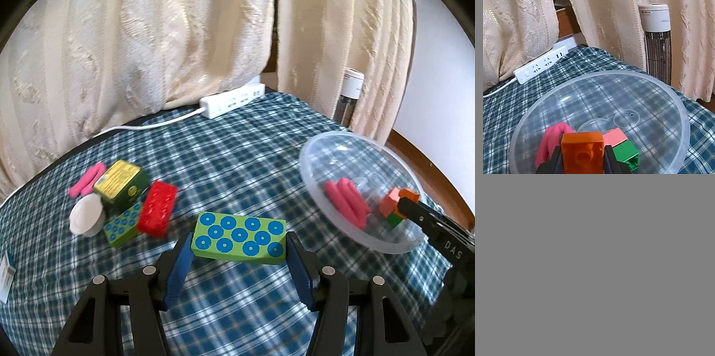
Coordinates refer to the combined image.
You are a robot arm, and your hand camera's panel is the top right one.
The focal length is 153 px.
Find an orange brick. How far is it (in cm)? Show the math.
Position in the image: (583, 156)
Endpoints: (562, 155), (604, 153)
Apparent size = √((604 - 562)² + (155 - 153)²) = 42 px
Real size ≈ 3.1 cm
Depth = focal length × real size / apparent size = 153 × 3.1 / 42 = 11.3 cm
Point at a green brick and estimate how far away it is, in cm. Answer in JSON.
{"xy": [627, 155], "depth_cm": 13.0}
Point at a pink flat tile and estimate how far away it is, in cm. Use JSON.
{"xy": [614, 136], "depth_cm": 14.9}
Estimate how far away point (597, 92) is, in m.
0.273
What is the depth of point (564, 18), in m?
0.482
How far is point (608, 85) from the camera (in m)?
0.276
